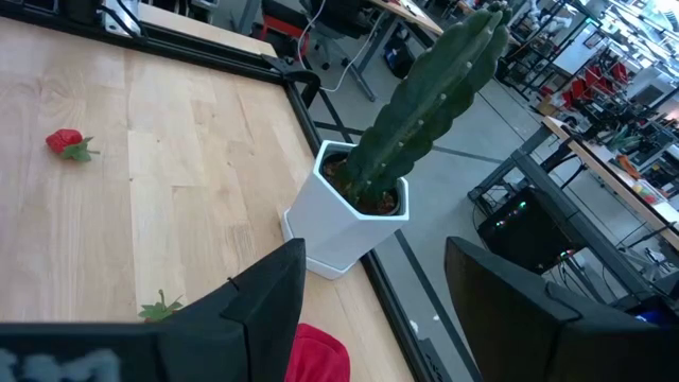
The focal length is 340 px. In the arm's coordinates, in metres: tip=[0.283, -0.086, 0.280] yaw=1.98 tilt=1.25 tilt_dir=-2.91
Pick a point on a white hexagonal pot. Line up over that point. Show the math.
White hexagonal pot: pixel (343, 232)
Going straight down, the gripper lands: below the picture
Gap right in the picture ≈ 0.090 m
Gap up in the picture ≈ 0.197 m
Picture right, in the arm's axes = (cos(yaw), sin(yaw)) = (cos(1.98), sin(1.98)) = (-0.398, 0.917)
Picture up, in the arm's axes = (-sin(yaw), cos(yaw)) = (-0.917, -0.398)
Move = gap right × picture right + gap up × picture up = 0.090 × (-0.398, 0.917) + 0.197 × (-0.917, -0.398) = (-0.216, 0.004) m
Target = tip + move = (0.283, -0.086) + (-0.216, 0.004) = (0.067, -0.082) m
Distance to move = √((-0.216)² + 0.004²) = 0.216 m
Lined up before the move (within 0.02 m)? 0.216 ≥ 0.02, so no
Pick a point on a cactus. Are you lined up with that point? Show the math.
Cactus: pixel (453, 68)
Going straight down, the gripper lands: below the picture
Gap right in the picture ≈ 0.099 m
Gap up in the picture ≈ 0.243 m
Picture right, in the arm's axes = (cos(yaw), sin(yaw)) = (cos(1.98), sin(1.98)) = (-0.398, 0.917)
Picture up, in the arm's axes = (-sin(yaw), cos(yaw)) = (-0.917, -0.398)
Move = gap right × picture right + gap up × picture up = 0.099 × (-0.398, 0.917) + 0.243 × (-0.917, -0.398) = (-0.262, -0.006) m
Target = tip + move = (0.283, -0.086) + (-0.262, -0.006) = (0.021, -0.092) m
Distance to move = √((-0.262)² + (-0.006)²) = 0.262 m
Lined up (within 0.02 m)? 0.262 ≥ 0.02, so no
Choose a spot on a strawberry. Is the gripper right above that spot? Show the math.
Strawberry: pixel (67, 142)
Going straight down, the gripper lands: below the picture
Gap right in the picture ≈ -0.226 m
Gap up in the picture ≈ 0.256 m
Picture right, in the arm's axes = (cos(yaw), sin(yaw)) = (cos(1.98), sin(1.98)) = (-0.398, 0.917)
Picture up, in the arm's axes = (-sin(yaw), cos(yaw)) = (-0.917, -0.398)
Move = gap right × picture right + gap up × picture up = -0.226 × (-0.398, 0.917) + 0.256 × (-0.917, -0.398) = (-0.145, -0.309) m
Target = tip + move = (0.283, -0.086) + (-0.145, -0.309) = (0.138, -0.395) m
Distance to move = √((-0.145)² + (-0.309)²) = 0.341 m
Lined up (within 0.02 m)? 0.341 ≥ 0.02, so no
